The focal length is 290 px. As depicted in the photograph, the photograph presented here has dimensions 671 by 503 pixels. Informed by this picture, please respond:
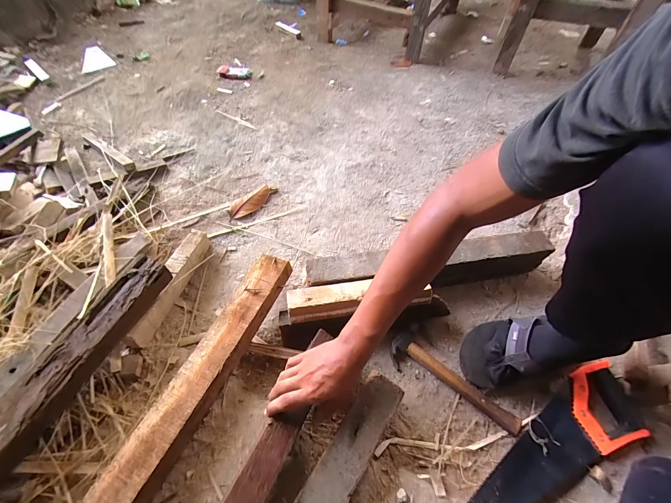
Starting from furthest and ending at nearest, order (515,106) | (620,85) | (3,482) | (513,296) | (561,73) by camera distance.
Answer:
(561,73) > (515,106) > (513,296) > (3,482) > (620,85)

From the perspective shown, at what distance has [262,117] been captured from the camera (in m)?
1.00

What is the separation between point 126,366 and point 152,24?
4.865 ft

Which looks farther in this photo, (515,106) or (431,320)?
(515,106)

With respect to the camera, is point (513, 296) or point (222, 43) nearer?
point (513, 296)

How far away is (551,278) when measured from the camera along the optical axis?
2.221 feet

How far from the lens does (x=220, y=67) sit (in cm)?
113.2

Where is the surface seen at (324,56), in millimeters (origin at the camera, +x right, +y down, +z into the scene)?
(-49, -836, 1230)

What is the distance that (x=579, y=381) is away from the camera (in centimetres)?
52.3

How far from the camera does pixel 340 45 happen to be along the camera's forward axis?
4.271ft

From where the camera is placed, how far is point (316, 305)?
0.52 metres

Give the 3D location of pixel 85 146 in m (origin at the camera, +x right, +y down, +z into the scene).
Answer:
(-0.755, -0.318, 0.870)

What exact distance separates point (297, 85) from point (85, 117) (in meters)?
0.73

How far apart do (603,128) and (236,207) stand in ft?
2.32

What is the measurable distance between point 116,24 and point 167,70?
54.3cm

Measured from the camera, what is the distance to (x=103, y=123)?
0.94m

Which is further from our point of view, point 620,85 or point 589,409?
point 589,409

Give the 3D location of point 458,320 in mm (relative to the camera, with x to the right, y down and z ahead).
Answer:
(261, 147, 610)

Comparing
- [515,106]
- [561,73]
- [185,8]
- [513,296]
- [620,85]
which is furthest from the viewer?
[185,8]

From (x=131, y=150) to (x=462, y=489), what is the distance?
1132 millimetres

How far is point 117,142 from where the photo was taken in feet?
2.92

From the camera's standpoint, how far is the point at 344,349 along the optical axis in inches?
16.81

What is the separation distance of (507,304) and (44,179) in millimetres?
1189
